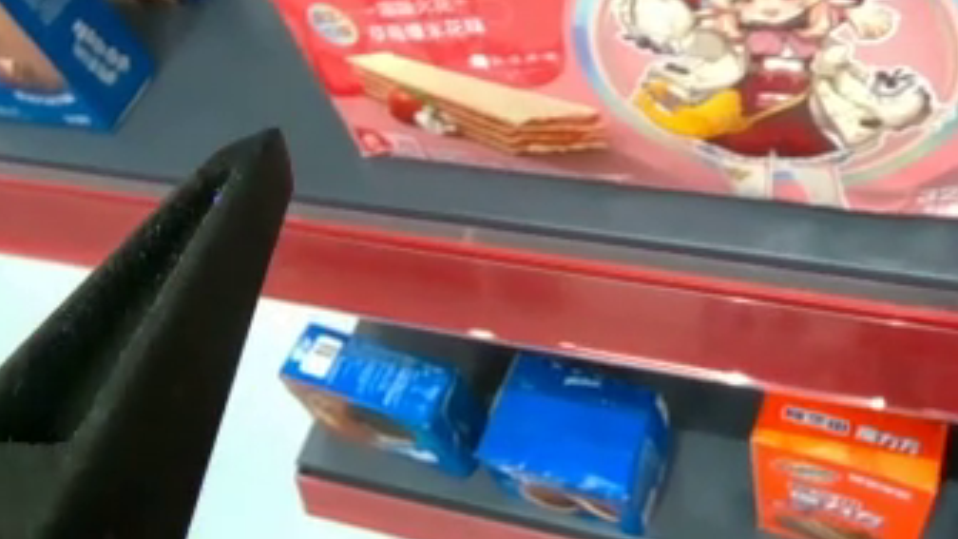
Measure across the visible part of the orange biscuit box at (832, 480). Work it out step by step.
Real span ≈ 10.2 cm
Edges: (755, 465), (934, 500)
Span in pixels = √((934 − 755)² + (500 − 465)²) = 182 px
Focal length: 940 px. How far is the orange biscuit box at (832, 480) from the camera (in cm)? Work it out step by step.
Distance from the camera = focal length × real span ÷ span in pixels = 940 × 10.2 ÷ 182 = 52.7 cm
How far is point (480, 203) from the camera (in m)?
0.339
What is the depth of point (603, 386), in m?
0.641
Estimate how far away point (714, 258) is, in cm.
31.1
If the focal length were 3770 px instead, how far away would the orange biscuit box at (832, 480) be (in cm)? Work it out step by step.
Distance from the camera = focal length × real span ÷ span in pixels = 3770 × 10.2 ÷ 182 = 211.3 cm
